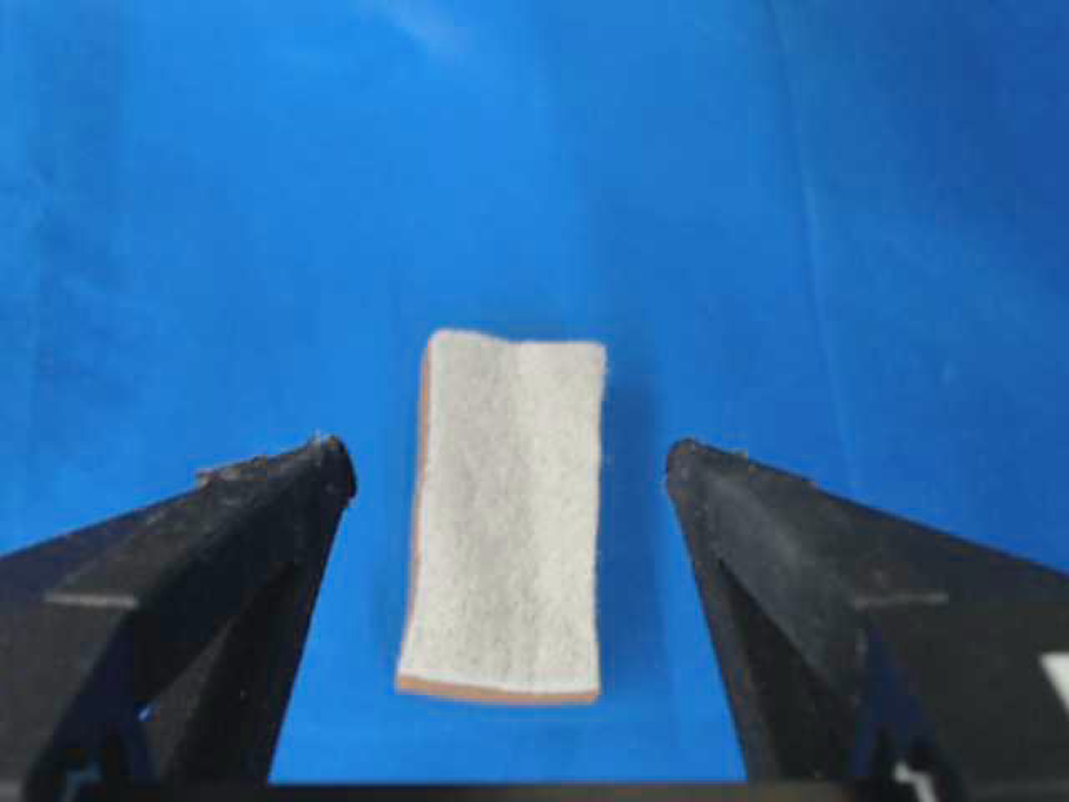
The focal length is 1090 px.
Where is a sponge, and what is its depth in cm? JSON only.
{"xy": [503, 627], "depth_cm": 30.6}
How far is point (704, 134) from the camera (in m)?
0.408
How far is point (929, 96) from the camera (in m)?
0.425
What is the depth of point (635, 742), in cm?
32.2
